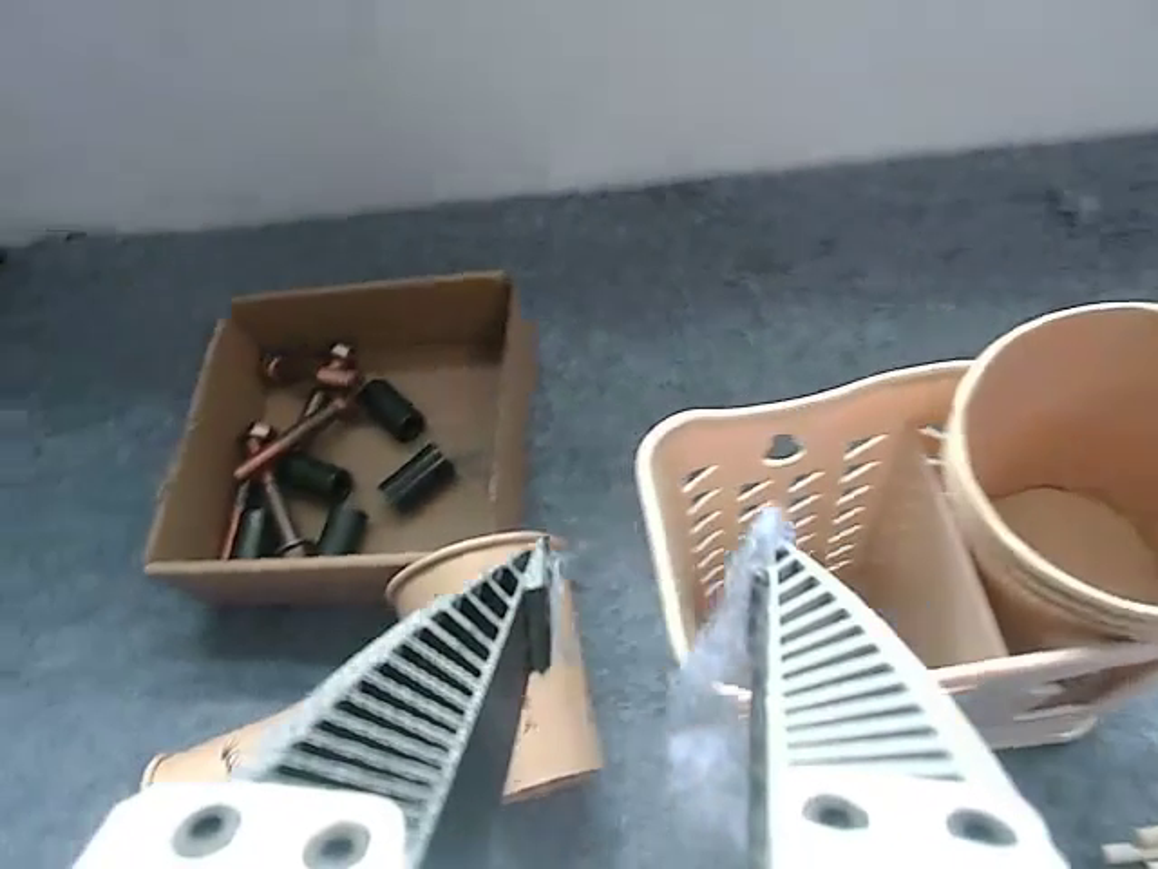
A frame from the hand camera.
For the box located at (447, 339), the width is 15.9 centimeters.
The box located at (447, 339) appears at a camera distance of 43.9 centimeters.
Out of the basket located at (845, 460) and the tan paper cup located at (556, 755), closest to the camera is the basket.
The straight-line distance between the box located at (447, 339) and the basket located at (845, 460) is 25.7 centimeters.
